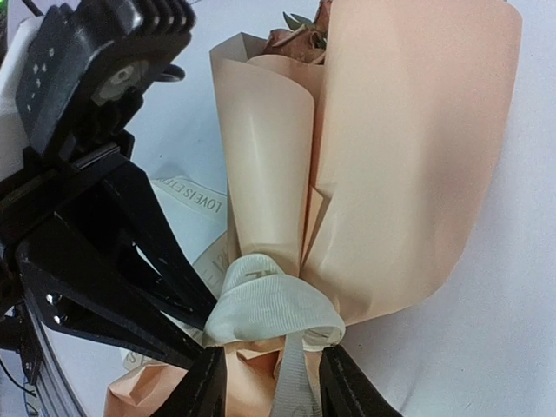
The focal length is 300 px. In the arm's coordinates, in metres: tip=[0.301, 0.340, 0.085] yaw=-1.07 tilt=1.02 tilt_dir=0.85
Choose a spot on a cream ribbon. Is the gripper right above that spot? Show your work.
Cream ribbon: at (274, 304)
Spot straight below the gripper: (278, 358)
Gap right in the picture ~ 0.001 m
Gap up in the picture ~ 0.019 m
Picture right, in the arm's axes = (cos(yaw), sin(yaw)) = (cos(-1.07), sin(-1.07)) = (0.480, -0.877)
Picture up, in the arm's axes = (-sin(yaw), cos(yaw)) = (0.877, 0.480)
Move = gap right * picture right + gap up * picture up = 0.001 * (0.480, -0.877) + 0.019 * (0.877, 0.480) = (0.017, 0.008) m
Goal = tip + move = (0.301, 0.340) + (0.017, 0.008) = (0.318, 0.348) m
Distance to move = sqrt(0.017**2 + 0.008**2) = 0.019 m
Lined up (within 0.02 m)? 0.019 < 0.02, so yes
